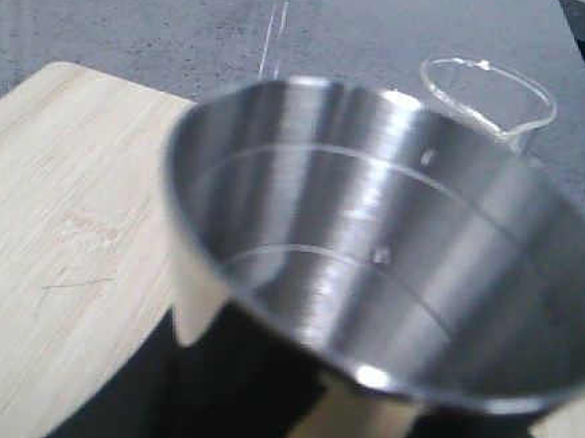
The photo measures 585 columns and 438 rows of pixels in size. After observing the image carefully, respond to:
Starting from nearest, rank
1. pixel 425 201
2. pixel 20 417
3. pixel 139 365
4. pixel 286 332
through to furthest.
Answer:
pixel 286 332
pixel 139 365
pixel 425 201
pixel 20 417

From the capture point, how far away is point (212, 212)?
111 mm

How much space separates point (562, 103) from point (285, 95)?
394 millimetres

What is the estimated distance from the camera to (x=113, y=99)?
28.7 cm

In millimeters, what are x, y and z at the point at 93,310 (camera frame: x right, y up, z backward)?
(-58, -26, -197)

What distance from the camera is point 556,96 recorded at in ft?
1.497

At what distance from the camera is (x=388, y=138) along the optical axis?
113 mm

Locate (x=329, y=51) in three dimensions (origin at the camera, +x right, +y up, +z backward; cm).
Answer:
(2.4, 10.9, -42.8)

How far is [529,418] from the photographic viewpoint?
0.072 meters

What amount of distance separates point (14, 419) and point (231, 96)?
108 mm

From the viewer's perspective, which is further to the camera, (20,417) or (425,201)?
(20,417)

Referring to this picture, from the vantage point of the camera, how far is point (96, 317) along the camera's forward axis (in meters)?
0.195

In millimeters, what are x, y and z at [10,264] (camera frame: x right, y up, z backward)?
(-85, -13, -202)

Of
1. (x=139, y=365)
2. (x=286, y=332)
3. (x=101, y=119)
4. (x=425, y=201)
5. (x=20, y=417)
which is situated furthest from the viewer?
(x=101, y=119)

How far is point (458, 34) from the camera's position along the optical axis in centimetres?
51.3

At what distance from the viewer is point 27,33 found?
0.353 m

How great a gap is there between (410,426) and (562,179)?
0.326 meters

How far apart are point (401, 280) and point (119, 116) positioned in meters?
0.191

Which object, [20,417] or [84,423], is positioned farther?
[20,417]

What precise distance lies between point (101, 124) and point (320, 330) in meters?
0.177

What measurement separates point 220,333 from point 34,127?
0.215m

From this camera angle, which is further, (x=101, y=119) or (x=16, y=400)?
(x=101, y=119)

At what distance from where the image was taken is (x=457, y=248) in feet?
0.368
